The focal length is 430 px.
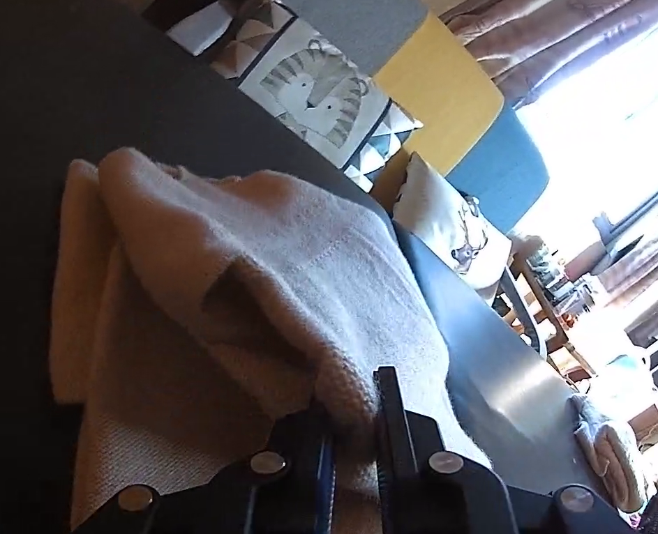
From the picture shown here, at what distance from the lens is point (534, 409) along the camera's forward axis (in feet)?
2.22

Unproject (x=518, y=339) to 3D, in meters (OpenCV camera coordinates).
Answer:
(0.424, 0.165, 0.890)

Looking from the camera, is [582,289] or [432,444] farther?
[582,289]

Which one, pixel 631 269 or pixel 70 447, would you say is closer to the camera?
pixel 70 447

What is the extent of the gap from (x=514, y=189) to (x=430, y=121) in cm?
42.6

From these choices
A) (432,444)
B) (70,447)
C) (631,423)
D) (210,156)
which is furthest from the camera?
(631,423)

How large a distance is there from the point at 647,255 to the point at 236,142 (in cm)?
210.3

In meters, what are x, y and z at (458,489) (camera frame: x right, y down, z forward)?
(0.023, 0.041, 0.068)

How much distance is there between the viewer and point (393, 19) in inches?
39.05

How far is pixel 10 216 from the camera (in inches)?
7.55

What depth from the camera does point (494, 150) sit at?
4.078ft

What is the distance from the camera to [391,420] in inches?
3.73

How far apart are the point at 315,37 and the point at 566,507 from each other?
102.7 centimetres

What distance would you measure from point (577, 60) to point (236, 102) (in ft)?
3.96

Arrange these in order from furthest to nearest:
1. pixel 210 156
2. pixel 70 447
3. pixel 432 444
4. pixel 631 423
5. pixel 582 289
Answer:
pixel 631 423 → pixel 582 289 → pixel 210 156 → pixel 70 447 → pixel 432 444

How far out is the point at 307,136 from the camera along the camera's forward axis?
95.5 cm

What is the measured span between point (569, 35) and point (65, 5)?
1378 mm

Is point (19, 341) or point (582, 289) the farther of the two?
point (582, 289)

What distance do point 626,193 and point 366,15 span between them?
1.65m

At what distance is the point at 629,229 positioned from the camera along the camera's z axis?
6.018ft

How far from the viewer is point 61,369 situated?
166mm

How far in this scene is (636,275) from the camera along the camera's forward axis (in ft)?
5.74

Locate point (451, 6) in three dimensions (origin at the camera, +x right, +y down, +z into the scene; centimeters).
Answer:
(39.0, -85.3, 117.6)
